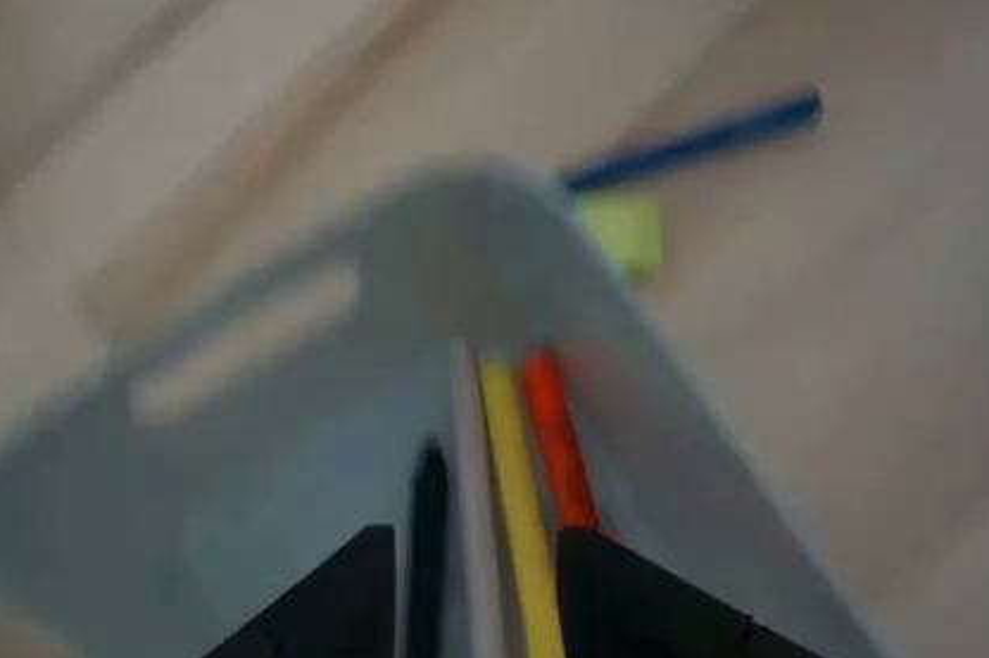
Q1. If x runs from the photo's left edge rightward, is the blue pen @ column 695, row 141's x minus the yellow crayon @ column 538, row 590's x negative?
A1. No

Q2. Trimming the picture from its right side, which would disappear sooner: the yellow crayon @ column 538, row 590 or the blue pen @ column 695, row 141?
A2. The blue pen

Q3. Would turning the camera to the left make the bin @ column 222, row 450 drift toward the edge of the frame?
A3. No

